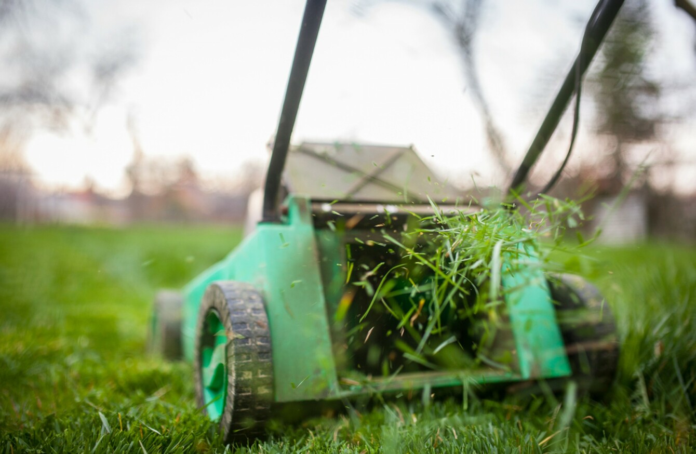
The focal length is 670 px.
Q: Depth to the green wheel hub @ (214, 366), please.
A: Roughly 74.0 centimetres
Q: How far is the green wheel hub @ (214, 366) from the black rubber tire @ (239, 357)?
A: Roughly 10.1 centimetres
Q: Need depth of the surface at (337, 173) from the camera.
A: Roughly 89.4 centimetres
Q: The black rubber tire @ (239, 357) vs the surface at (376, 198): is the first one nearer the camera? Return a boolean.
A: True
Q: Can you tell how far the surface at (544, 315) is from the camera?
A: Roughly 78.4 centimetres
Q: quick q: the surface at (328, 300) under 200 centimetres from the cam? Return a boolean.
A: True
